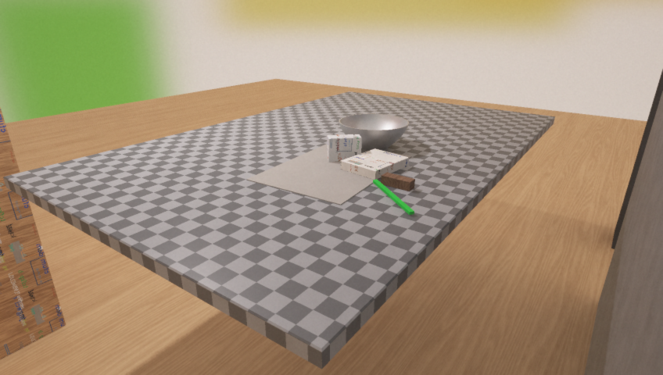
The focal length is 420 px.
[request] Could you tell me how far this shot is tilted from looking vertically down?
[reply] 68 deg
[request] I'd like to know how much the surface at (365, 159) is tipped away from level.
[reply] 0 deg
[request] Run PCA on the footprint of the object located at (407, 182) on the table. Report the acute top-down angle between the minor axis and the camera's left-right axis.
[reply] 54 deg
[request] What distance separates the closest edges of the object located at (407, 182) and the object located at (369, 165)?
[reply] 1.7 centimetres
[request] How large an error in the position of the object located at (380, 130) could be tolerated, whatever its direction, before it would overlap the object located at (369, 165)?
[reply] 2.2 centimetres
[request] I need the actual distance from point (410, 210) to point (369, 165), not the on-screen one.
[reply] 20.3 centimetres
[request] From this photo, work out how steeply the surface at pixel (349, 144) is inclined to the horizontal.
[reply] 90 deg
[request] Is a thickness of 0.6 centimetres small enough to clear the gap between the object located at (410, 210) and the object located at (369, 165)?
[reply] yes
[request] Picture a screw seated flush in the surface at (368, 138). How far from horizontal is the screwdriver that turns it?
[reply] 34 deg
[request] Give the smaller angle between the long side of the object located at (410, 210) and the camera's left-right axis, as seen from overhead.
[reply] 72 deg
